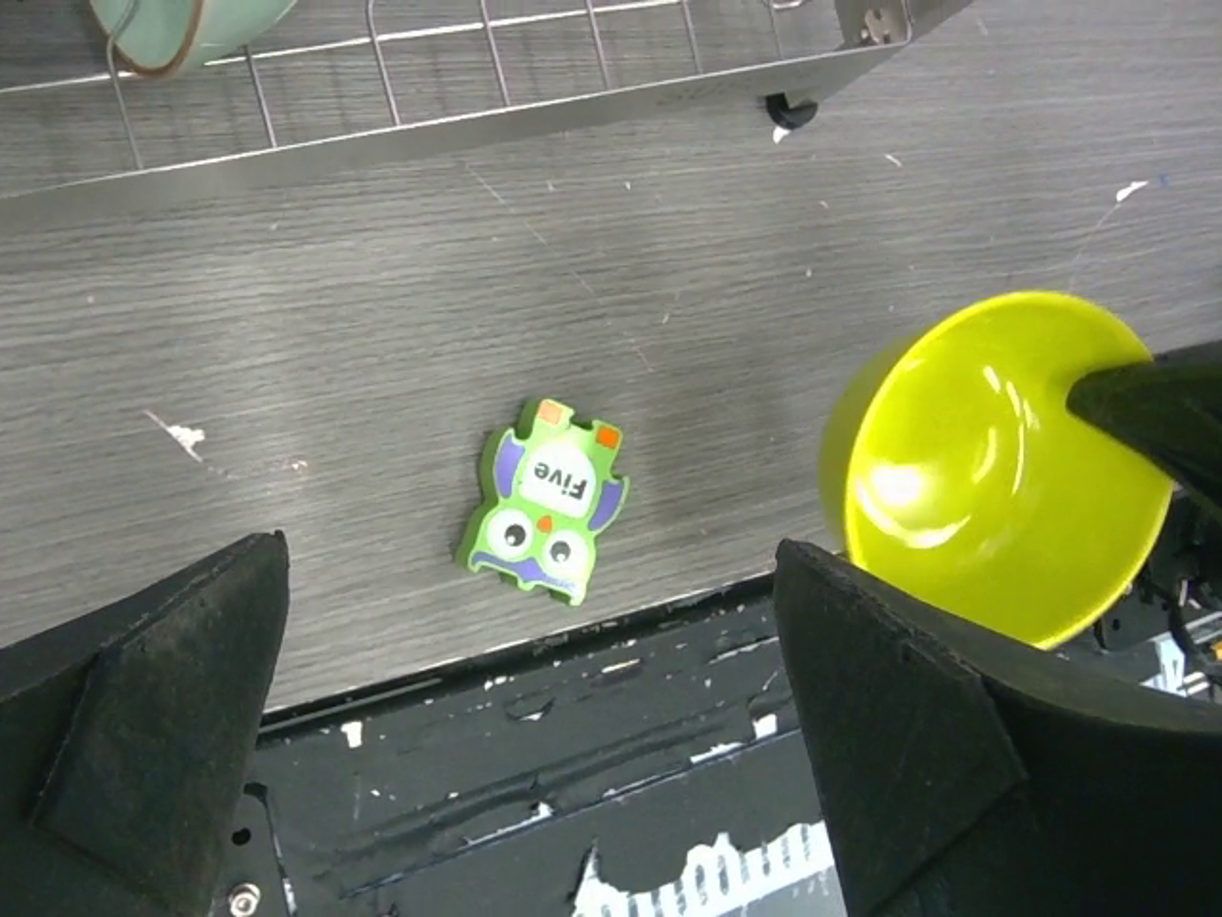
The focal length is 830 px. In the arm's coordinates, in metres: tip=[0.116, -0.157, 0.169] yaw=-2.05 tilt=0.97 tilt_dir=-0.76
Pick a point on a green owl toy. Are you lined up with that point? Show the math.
Green owl toy: pixel (550, 486)
Going straight down, the gripper lands at: (366, 530)
Offset right in the image: about 0.064 m
Offset up in the image: about 0.016 m
Image right, in the arm's axes = (cos(yaw), sin(yaw)) = (cos(-2.05), sin(-2.05)) = (-0.461, -0.887)
Image up, in the arm's axes = (-sin(yaw), cos(yaw)) = (0.887, -0.461)
Move = offset right * image right + offset up * image up = 0.064 * (-0.461, -0.887) + 0.016 * (0.887, -0.461) = (-0.015, -0.064) m
Goal = tip + move = (0.116, -0.157) + (-0.015, -0.064) = (0.101, -0.221) m
Length of the move = sqrt((-0.015)^2 + (-0.064)^2) = 0.066 m
Lined up (within 0.02 m)? 0.066 >= 0.02, so no
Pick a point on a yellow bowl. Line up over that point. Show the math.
Yellow bowl: pixel (995, 507)
Going straight down, the gripper lands at: (366, 530)
Offset right in the image: about 0.198 m
Offset up in the image: about 0.008 m
Image right, in the arm's axes = (cos(yaw), sin(yaw)) = (cos(-2.05), sin(-2.05)) = (-0.461, -0.887)
Image up, in the arm's axes = (-sin(yaw), cos(yaw)) = (0.887, -0.461)
Move = offset right * image right + offset up * image up = 0.198 * (-0.461, -0.887) + 0.008 * (0.887, -0.461) = (-0.084, -0.179) m
Goal = tip + move = (0.116, -0.157) + (-0.084, -0.179) = (0.032, -0.336) m
Length of the move = sqrt((-0.084)^2 + (-0.179)^2) = 0.198 m
Lined up to begin with (within 0.02 m)? 0.198 >= 0.02, so no
